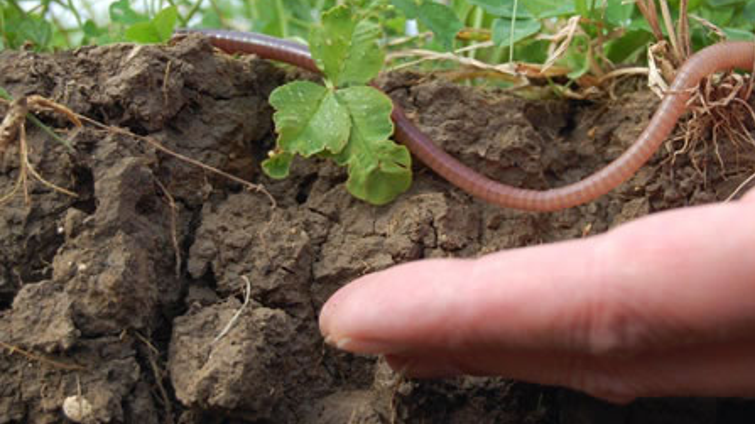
<question>please estimate depth for the pink earthworm segment
Use centimetres. Leave out the unit.</question>
<answer>21.2</answer>
